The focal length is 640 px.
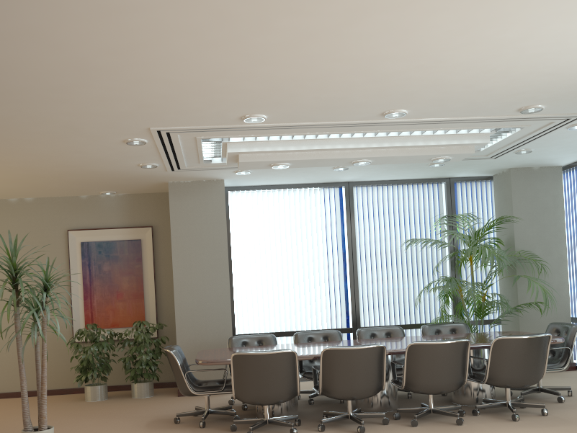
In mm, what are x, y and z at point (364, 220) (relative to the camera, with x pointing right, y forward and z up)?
(1183, 10055, -64)

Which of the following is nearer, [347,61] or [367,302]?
[347,61]

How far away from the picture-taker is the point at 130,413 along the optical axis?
7.56 meters

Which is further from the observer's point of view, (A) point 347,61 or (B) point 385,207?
(B) point 385,207

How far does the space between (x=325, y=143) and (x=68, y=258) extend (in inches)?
189

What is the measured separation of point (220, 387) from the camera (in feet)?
22.0

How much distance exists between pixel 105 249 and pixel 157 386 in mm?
2260

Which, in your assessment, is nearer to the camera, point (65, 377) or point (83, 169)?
point (83, 169)

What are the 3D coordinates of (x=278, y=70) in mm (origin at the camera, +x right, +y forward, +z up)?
(-77, 4806, 1061)

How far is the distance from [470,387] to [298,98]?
3882 mm

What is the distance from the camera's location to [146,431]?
6.50m

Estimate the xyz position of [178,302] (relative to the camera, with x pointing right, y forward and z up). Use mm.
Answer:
(-1557, 8853, -1208)

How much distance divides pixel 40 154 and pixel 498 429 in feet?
18.0

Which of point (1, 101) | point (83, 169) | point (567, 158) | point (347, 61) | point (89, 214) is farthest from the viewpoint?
point (89, 214)

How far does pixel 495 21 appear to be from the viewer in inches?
164

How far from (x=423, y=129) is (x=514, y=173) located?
335cm

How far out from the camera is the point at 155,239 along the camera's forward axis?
9.84 metres

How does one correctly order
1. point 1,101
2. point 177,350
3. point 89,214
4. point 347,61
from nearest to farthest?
1. point 347,61
2. point 1,101
3. point 177,350
4. point 89,214

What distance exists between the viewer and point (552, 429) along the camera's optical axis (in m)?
5.84

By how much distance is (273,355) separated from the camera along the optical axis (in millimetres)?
5951

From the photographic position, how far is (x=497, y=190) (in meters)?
10.1

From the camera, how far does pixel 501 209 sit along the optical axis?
32.6 feet

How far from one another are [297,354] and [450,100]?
2.73 meters
